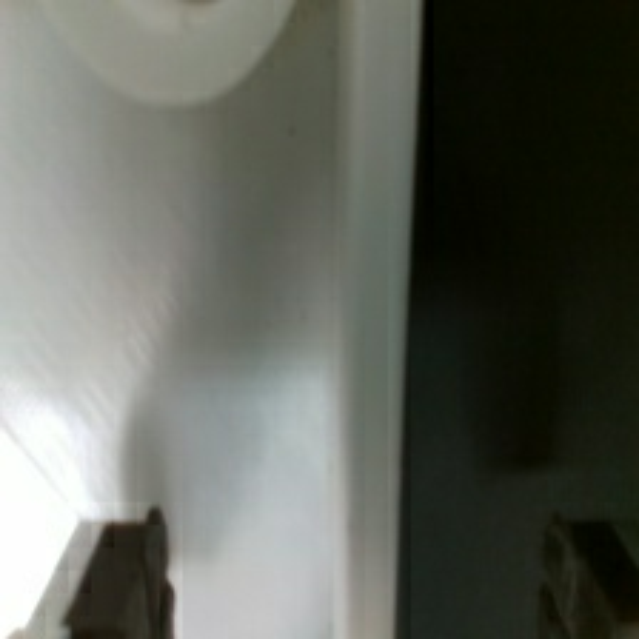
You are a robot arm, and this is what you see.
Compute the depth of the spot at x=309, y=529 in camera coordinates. ~9.4 centimetres.
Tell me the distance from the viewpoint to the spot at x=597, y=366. ~9.1 centimetres.
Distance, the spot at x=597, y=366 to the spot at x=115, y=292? ~9.4 centimetres.
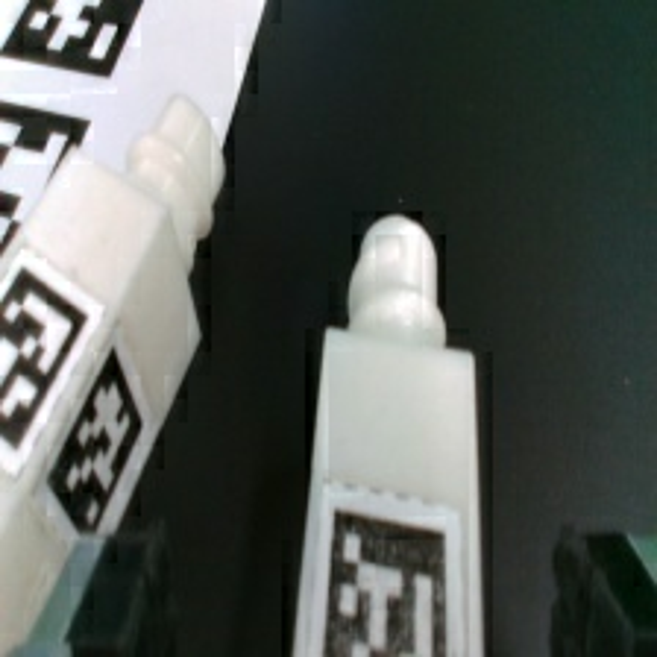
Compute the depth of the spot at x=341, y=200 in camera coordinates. ~14.5 centimetres.
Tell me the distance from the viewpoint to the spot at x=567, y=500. ~11.2 centimetres.
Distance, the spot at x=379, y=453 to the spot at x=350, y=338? ~1.5 centimetres.
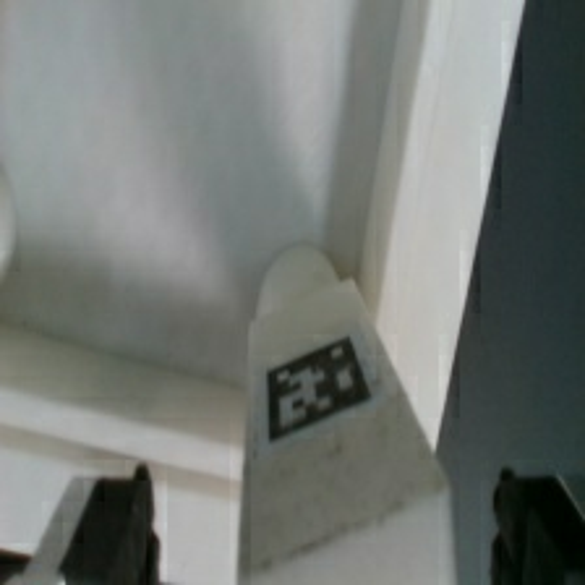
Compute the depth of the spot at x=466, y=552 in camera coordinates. ~18.2 centimetres.
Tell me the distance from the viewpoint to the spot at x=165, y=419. ~13.2 centimetres.
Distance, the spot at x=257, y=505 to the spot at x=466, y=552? ~14.7 centimetres.
